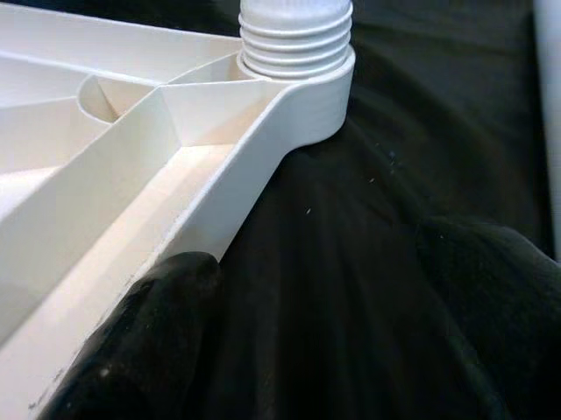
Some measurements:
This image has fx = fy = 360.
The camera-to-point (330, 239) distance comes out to 15.0 cm.
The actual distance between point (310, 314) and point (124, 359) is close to 7.8 cm.
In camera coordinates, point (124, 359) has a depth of 6.1 cm.
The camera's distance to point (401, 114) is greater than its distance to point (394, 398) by 12.3 cm.
